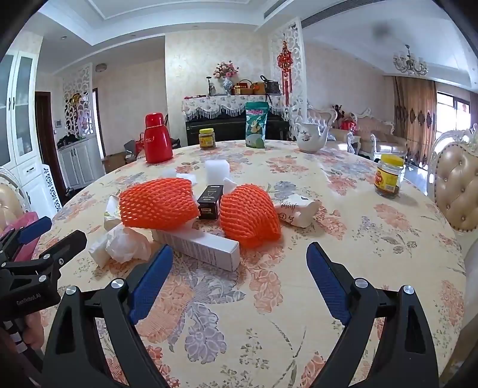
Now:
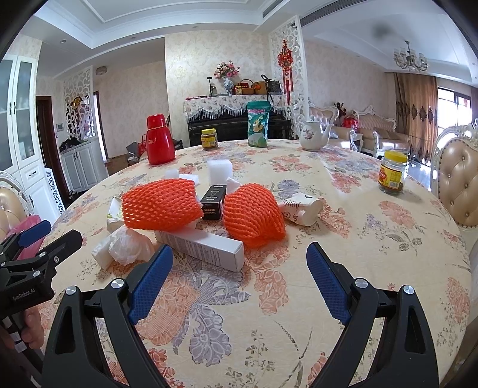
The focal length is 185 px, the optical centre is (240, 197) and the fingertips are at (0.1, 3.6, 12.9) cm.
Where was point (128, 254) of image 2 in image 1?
[125, 252]
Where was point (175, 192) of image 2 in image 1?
[172, 191]
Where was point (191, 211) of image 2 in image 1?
[188, 211]
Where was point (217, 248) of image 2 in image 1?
[213, 247]
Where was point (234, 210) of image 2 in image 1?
[231, 210]
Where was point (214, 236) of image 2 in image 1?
[210, 236]
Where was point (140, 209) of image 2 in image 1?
[137, 207]
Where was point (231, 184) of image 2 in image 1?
[228, 184]
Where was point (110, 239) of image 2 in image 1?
[107, 237]
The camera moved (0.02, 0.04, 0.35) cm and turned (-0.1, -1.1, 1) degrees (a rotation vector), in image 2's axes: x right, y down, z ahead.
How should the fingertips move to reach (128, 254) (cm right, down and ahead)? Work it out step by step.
In image 1: (125, 252)
Lens distortion: too large to triangulate
Depth by eye ≈ 21.5 cm
Right of the camera ≈ -15.6 cm
Down from the camera ≈ 7.9 cm
Offset = (right, down, depth) - fingertips = (-15.6, 7.9, 21.5) - (0.1, 3.6, 12.9) = (-15.7, 4.3, 8.6) cm
If I closed now, would that point be between the fingertips? no
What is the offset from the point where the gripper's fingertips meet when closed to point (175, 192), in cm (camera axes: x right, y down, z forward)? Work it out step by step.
In image 1: (172, 191)
Lens distortion: small
Without the rotation = (172, 191) rotated by (0.1, 1.1, -1) degrees = (176, 192)
Shift in x = 176 - 175 = 1 px, too small to triangulate
Depth by eye ≈ 25.2 cm
Right of the camera ≈ -9.3 cm
Down from the camera ≈ -0.7 cm
Offset = (right, down, depth) - fingertips = (-9.3, -0.7, 25.2) - (0.1, 3.6, 12.9) = (-9.4, -4.3, 12.3) cm
If I closed now, would that point be between the fingertips? no
